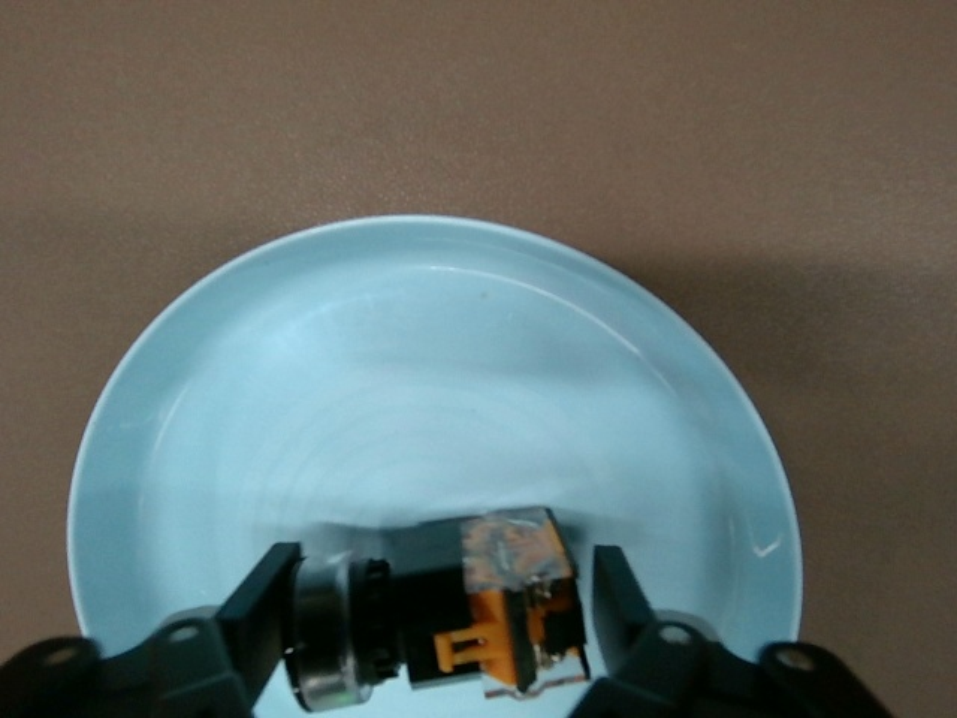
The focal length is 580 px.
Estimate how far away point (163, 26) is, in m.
0.144
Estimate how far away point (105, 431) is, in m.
0.144
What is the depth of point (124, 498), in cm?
15.3
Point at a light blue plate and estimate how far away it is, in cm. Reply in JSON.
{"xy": [383, 370], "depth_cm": 14.9}
